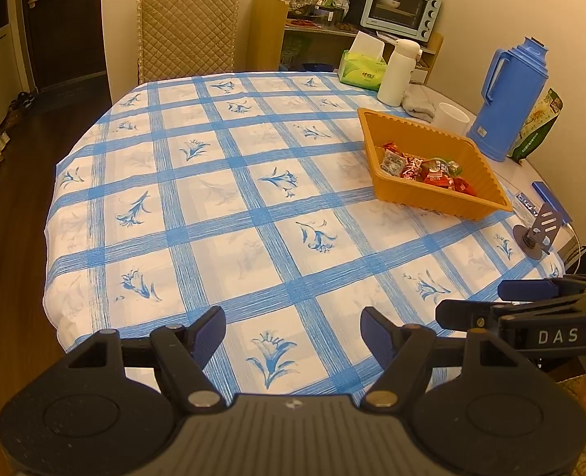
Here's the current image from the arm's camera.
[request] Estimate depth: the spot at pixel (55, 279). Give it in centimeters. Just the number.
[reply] 29.4
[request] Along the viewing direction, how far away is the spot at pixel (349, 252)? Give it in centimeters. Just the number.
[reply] 39.1
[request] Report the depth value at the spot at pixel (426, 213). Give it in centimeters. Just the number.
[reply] 46.9
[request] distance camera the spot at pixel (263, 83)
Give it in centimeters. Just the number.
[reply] 67.7
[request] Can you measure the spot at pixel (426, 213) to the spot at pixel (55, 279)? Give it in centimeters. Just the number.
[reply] 55.7
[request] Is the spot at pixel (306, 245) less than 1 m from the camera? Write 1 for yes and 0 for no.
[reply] 1
